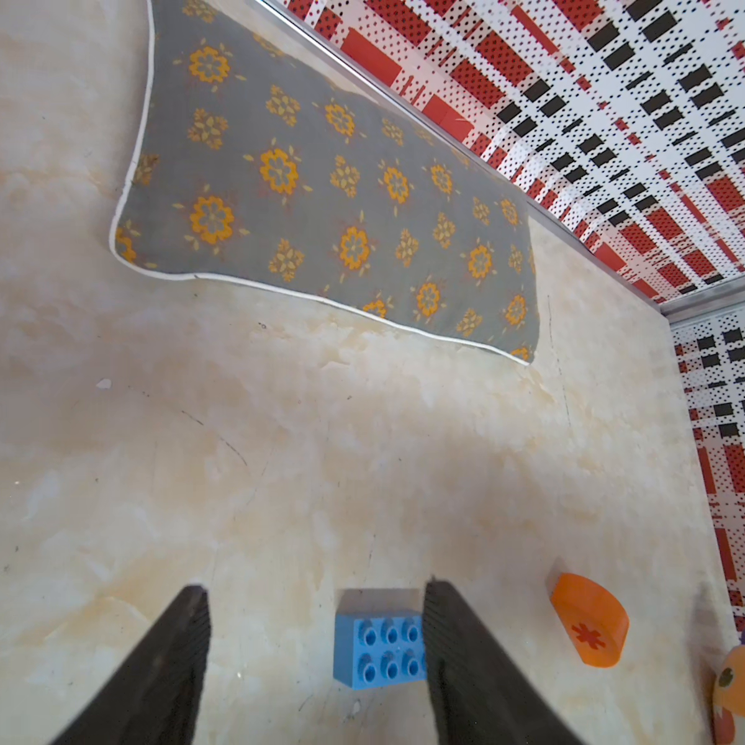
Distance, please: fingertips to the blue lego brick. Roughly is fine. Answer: 17 cm.
